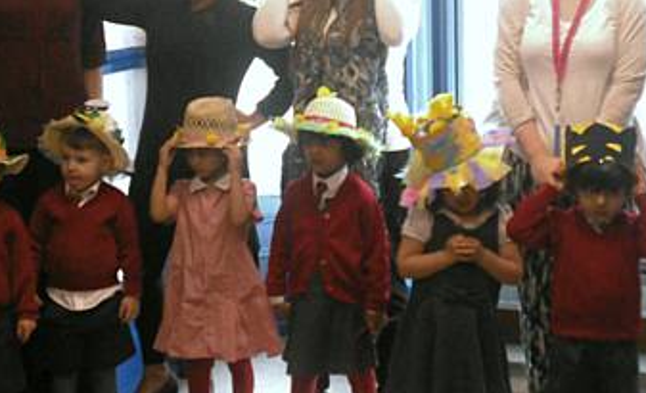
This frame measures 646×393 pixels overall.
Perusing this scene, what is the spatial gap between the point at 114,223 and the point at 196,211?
234 millimetres

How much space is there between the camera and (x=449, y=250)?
4091 millimetres

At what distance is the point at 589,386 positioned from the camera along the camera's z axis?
157 inches

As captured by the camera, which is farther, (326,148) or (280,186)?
(280,186)

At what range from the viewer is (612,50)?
424cm

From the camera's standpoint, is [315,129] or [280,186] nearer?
[315,129]

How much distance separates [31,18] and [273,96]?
2.35 feet

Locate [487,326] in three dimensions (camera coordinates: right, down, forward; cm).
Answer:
(40, 32, 413)

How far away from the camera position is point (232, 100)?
4.84m

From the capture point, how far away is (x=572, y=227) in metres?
4.01

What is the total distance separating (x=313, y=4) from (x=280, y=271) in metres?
0.74

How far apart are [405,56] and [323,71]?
103cm

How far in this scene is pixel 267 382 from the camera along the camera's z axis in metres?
5.32

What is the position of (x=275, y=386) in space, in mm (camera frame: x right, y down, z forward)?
(-150, 591, 5280)

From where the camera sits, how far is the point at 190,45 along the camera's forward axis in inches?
188

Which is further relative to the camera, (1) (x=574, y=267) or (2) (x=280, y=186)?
(2) (x=280, y=186)

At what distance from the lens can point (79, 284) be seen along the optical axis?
4.62 metres

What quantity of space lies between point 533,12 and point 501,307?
1.41m

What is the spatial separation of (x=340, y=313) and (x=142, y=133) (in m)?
0.90

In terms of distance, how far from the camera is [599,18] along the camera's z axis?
13.9 feet

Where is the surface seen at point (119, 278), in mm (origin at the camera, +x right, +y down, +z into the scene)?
(-579, 235, 4808)
